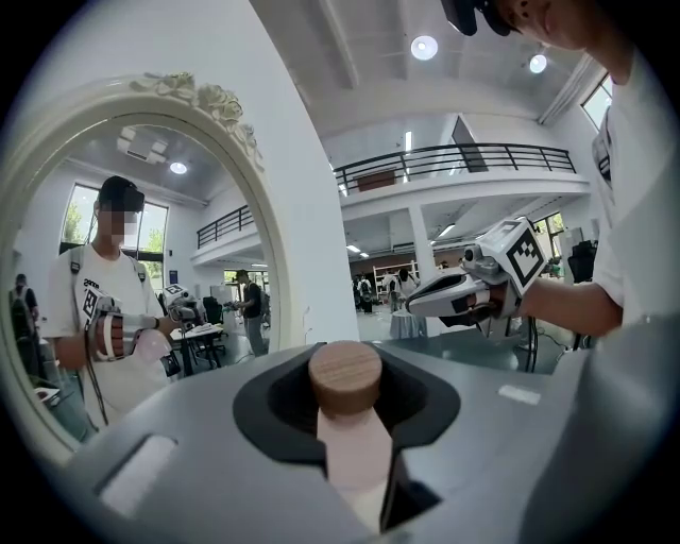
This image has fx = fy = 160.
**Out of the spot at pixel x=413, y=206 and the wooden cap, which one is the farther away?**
The spot at pixel x=413, y=206

